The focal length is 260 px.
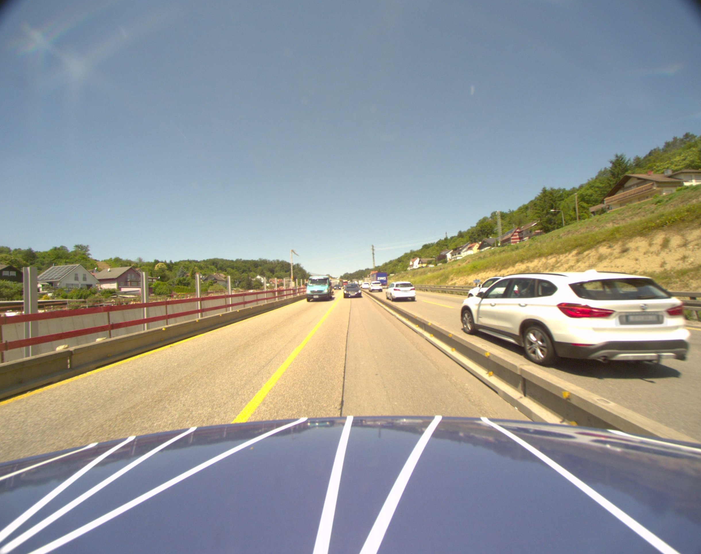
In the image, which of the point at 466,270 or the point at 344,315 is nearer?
the point at 344,315

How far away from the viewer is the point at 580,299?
13.0ft

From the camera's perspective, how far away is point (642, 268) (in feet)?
46.3

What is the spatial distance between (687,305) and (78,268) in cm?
11451

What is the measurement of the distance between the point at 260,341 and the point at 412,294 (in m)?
12.0

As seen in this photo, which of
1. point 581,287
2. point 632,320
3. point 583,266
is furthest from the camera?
point 583,266

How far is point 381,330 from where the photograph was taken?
8840mm

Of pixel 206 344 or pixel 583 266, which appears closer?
pixel 206 344

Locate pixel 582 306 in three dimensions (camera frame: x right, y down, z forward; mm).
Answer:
(3280, 425, 3677)

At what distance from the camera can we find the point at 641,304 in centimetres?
295

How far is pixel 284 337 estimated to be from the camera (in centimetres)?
826

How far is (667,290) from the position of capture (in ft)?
9.47

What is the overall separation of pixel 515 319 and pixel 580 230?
49.3 meters

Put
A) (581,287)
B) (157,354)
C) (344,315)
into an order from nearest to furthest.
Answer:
(581,287)
(157,354)
(344,315)

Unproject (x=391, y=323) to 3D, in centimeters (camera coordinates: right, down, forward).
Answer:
(161, 184, 1025)

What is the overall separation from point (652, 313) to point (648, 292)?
271 mm

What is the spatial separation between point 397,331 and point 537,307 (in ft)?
14.3

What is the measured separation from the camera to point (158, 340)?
22.5 feet

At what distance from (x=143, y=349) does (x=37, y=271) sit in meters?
7.12

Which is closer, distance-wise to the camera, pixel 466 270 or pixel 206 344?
pixel 206 344

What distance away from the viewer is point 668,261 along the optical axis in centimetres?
1324

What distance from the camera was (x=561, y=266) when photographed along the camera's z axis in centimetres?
2025

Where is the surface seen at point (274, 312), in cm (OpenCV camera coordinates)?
(-455, 216, 1565)
